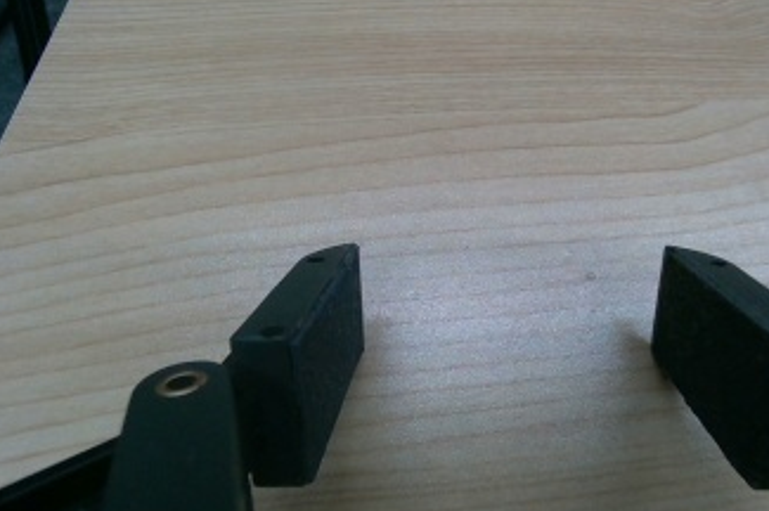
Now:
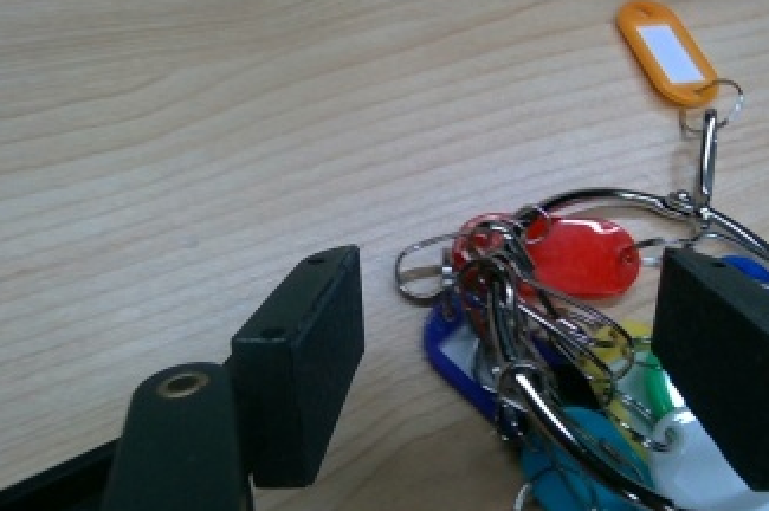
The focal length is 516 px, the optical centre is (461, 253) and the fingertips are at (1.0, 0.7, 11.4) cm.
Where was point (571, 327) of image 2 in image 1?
out of view
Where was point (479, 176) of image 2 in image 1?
out of view
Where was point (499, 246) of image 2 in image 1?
out of view
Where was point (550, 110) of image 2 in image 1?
out of view
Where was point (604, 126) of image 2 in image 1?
out of view
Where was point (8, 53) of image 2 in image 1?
[544, 62]
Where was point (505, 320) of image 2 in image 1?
out of view
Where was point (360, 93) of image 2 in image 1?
out of view
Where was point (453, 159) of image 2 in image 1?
out of view
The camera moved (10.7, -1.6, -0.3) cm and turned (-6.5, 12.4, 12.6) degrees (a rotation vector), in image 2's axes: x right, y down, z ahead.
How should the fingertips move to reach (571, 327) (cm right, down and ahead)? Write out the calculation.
In image 1: out of view, so can't triangulate
Depth ~ 12.2 cm
Right of the camera = (x - centre x) * depth / focal length = (571 - 461) * 12.2 / 516 = 2.6 cm
Down from the camera = (y - centre y) * depth / focal length = (327 - 253) * 12.2 / 516 = 1.7 cm
Offset = (right, down, depth) - fingertips = (2.6, 1.7, 12.2) - (1.0, 0.7, 11.4) = (1.6, 1.0, 0.8) cm
Between the fingers? maybe
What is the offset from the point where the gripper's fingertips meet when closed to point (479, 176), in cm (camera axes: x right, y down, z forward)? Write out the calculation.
In image 1: out of view, so can't triangulate
Depth ~ 14.3 cm
Right of the camera = (x - centre x) * depth / focal length = (479 - 461) * 14.3 / 516 = 0.5 cm
Down from the camera = (y - centre y) * depth / focal length = (176 - 253) * 14.3 / 516 = -2.1 cm
Offset = (right, down, depth) - fingertips = (0.5, -2.1, 14.3) - (1.0, 0.7, 11.4) = (-0.5, -2.8, 2.9) cm
Between the fingers? no
